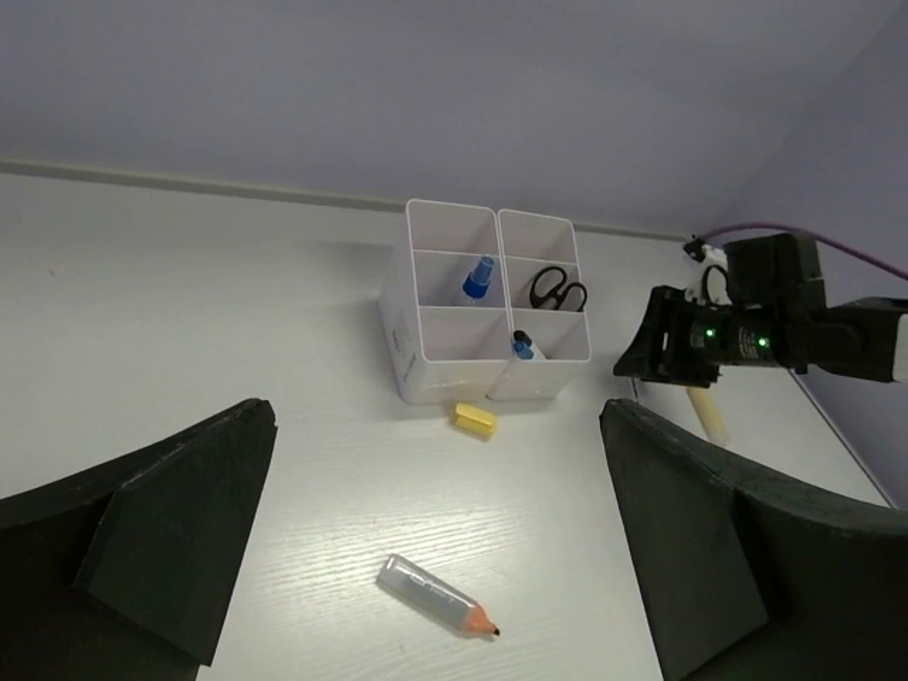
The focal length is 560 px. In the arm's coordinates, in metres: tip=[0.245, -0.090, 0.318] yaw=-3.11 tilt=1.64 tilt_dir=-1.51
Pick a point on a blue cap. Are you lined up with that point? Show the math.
Blue cap: at (477, 280)
Going straight down, the gripper lands at: (292, 675)
Error right in the picture ≈ 0.094 m
Error up in the picture ≈ 0.305 m
Picture right, in the arm's axes = (cos(yaw), sin(yaw)) = (cos(-3.11), sin(-3.11)) = (-1.000, -0.032)
Picture up, in the arm's axes = (-sin(yaw), cos(yaw)) = (0.032, -1.000)
Move = error right × picture right + error up × picture up = 0.094 × (-1.000, -0.032) + 0.305 × (0.032, -1.000) = (-0.084, -0.308) m
Goal = tip + move = (0.245, -0.090) + (-0.084, -0.308) = (0.161, -0.398) m
Length of the move = √((-0.084)² + (-0.308)²) = 0.319 m
Lined up (within 0.02 m)? 0.319 ≥ 0.02, so no
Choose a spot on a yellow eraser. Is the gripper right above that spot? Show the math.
Yellow eraser: at (474, 419)
Going straight down, the gripper lands at: (292, 675)
Error right in the picture ≈ 0.125 m
Error up in the picture ≈ 0.222 m
Picture right, in the arm's axes = (cos(yaw), sin(yaw)) = (cos(-3.11), sin(-3.11)) = (-1.000, -0.032)
Picture up, in the arm's axes = (-sin(yaw), cos(yaw)) = (0.032, -1.000)
Move = error right × picture right + error up × picture up = 0.125 × (-1.000, -0.032) + 0.222 × (0.032, -1.000) = (-0.118, -0.226) m
Goal = tip + move = (0.245, -0.090) + (-0.118, -0.226) = (0.127, -0.316) m
Length of the move = √((-0.118)² + (-0.226)²) = 0.255 m
Lined up (within 0.02 m)? 0.255 ≥ 0.02, so no
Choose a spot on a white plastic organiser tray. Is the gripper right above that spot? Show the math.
White plastic organiser tray: at (443, 230)
Going straight down, the gripper lands at: (292, 675)
Error right in the picture ≈ 0.062 m
Error up in the picture ≈ 0.379 m
Picture right, in the arm's axes = (cos(yaw), sin(yaw)) = (cos(-3.11), sin(-3.11)) = (-1.000, -0.032)
Picture up, in the arm's axes = (-sin(yaw), cos(yaw)) = (0.032, -1.000)
Move = error right × picture right + error up × picture up = 0.062 × (-1.000, -0.032) + 0.379 × (0.032, -1.000) = (-0.050, -0.381) m
Goal = tip + move = (0.245, -0.090) + (-0.050, -0.381) = (0.195, -0.471) m
Length of the move = √((-0.050)² + (-0.381)²) = 0.384 m
Lined up (within 0.02 m)? 0.384 ≥ 0.02, so no
